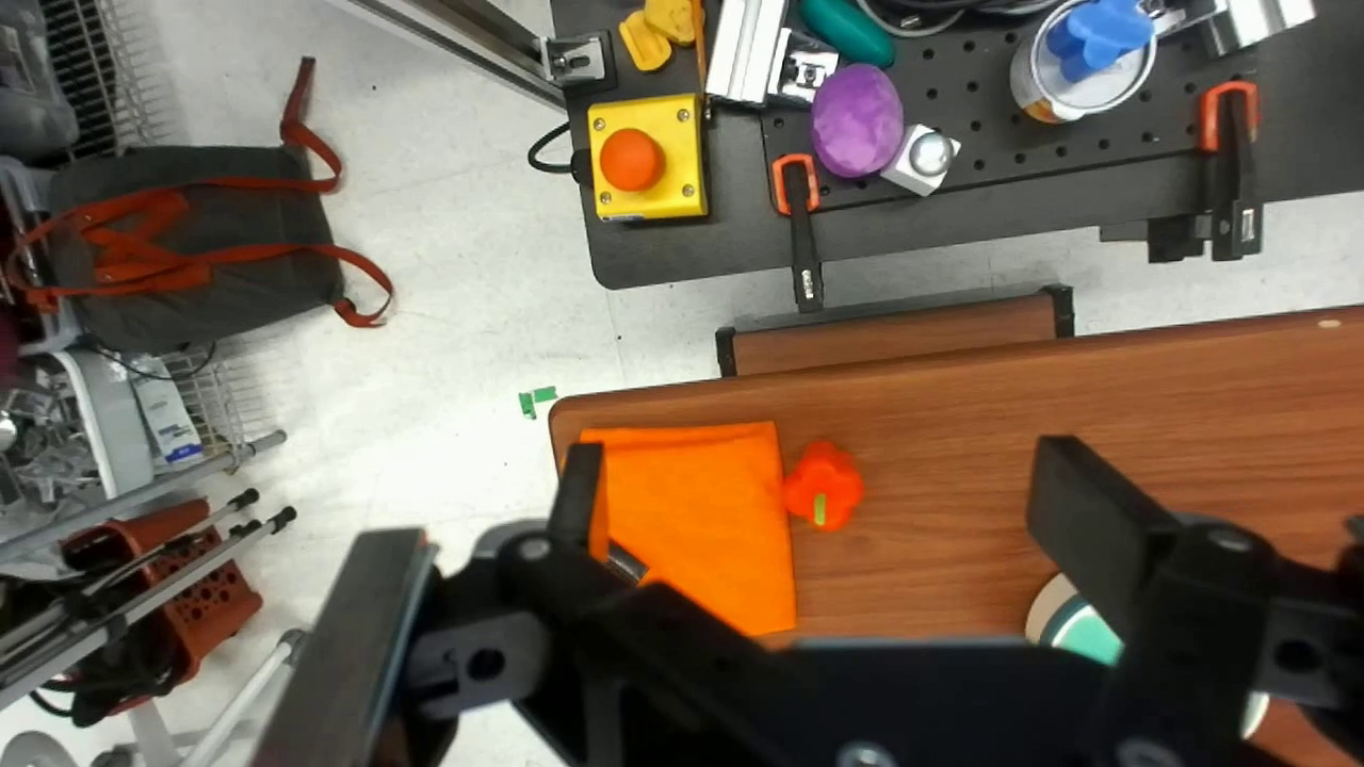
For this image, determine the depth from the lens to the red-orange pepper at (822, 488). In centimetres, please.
50.0 centimetres or so.
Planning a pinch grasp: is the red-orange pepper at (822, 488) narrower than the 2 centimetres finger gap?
No.
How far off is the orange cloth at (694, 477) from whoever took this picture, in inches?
About 21.9 inches.
